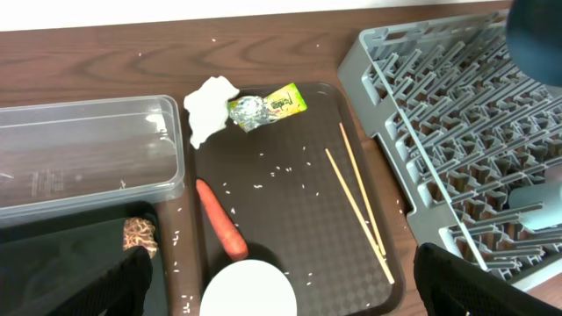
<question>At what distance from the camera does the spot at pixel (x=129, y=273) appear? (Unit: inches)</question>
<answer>3.2 in</answer>
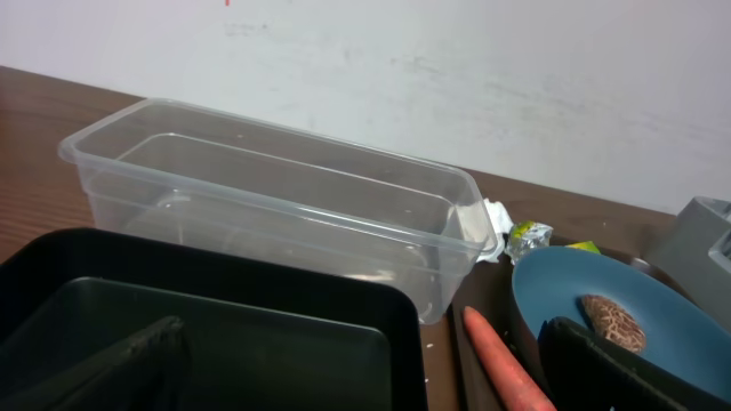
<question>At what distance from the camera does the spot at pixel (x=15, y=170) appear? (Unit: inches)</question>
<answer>14.5 in</answer>
